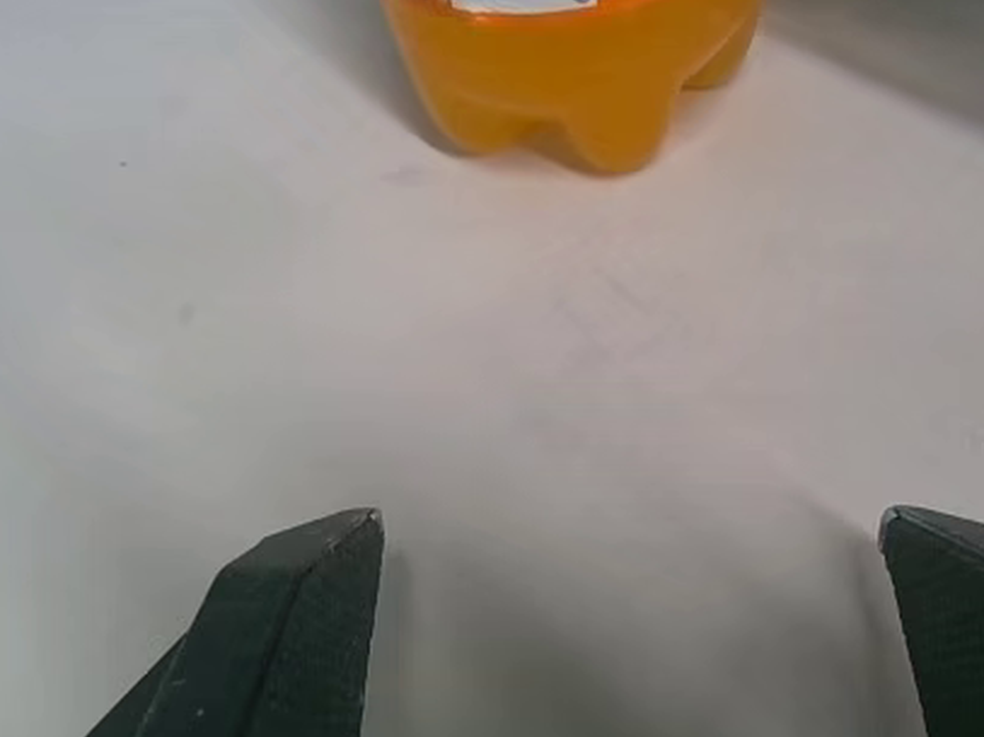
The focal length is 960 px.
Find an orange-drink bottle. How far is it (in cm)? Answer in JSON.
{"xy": [571, 25], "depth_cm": 12.7}
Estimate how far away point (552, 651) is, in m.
0.105
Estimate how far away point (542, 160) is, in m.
0.152
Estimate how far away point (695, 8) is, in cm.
13.1
